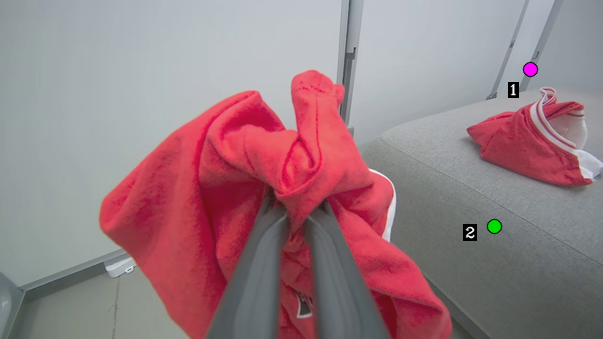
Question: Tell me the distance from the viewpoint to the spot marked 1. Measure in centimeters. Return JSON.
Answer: {"answer_cm": 105.9}

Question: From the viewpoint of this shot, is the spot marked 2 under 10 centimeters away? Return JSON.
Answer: {"answer": false}

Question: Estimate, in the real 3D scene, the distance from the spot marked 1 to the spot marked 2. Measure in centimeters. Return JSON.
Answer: {"answer_cm": 121.1}

